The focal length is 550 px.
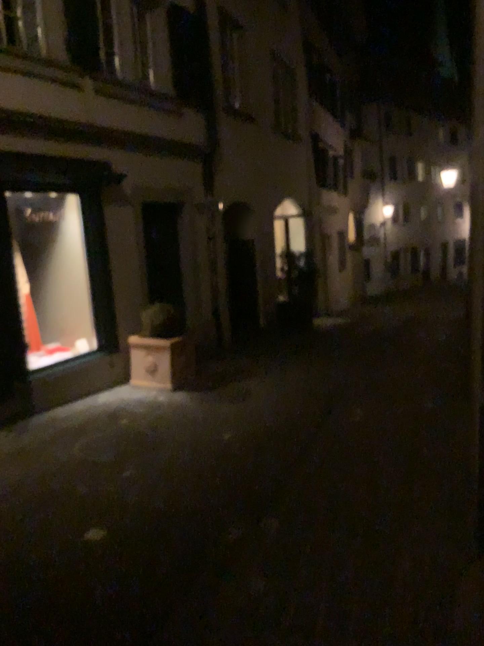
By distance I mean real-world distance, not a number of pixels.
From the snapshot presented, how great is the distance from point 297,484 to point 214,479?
0.53 metres

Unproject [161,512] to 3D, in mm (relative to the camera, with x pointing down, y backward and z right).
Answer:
(1102, -3084, -447)

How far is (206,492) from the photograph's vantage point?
3318 mm

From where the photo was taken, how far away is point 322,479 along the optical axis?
11.2 feet

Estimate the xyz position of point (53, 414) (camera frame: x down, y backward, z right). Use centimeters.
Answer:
(89, -498, -170)

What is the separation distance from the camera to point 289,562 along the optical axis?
256 centimetres

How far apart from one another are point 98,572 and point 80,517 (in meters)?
0.56

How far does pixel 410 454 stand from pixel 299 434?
0.90m

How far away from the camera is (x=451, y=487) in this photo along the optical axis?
3.17 metres

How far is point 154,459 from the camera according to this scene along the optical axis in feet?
12.6

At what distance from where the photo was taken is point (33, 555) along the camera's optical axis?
2.70m

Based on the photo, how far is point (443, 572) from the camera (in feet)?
7.79

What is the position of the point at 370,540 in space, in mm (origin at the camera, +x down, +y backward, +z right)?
(1088, -2668, 630)

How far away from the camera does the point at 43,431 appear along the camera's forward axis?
4.51 m

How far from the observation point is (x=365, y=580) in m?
2.36
